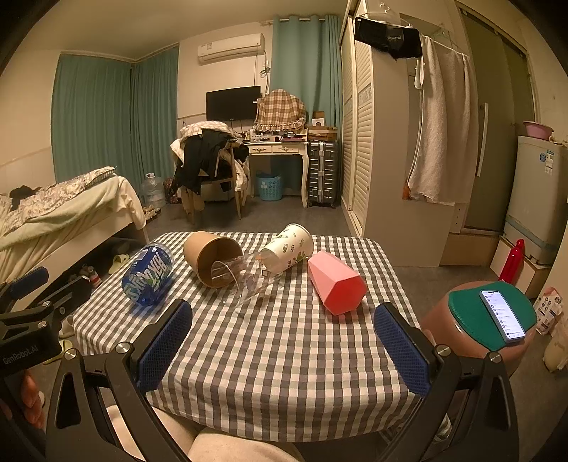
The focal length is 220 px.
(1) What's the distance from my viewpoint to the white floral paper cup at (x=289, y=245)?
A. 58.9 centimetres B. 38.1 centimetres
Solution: B.
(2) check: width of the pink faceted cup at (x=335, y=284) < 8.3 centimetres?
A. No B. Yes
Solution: B.
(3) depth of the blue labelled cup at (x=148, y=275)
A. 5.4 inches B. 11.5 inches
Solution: B.
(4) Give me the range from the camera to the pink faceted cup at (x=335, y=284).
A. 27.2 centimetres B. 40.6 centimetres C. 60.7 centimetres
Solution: A.
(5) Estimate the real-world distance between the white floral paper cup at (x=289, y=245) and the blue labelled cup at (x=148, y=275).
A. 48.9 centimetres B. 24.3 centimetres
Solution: B.
